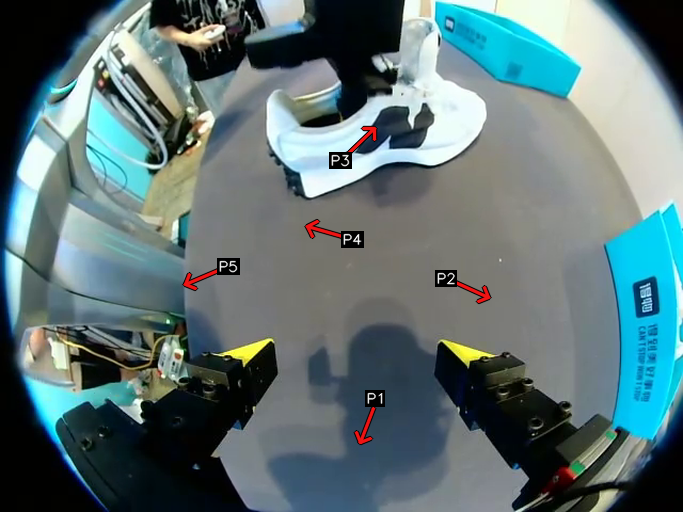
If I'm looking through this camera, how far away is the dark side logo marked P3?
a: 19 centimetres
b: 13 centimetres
a
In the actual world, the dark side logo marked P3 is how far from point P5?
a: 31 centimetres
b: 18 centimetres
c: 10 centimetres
a
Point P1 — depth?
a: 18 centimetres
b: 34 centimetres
a
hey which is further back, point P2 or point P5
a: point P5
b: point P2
a
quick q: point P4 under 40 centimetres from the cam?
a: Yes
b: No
a
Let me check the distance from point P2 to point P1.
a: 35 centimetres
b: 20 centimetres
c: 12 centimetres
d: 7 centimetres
b
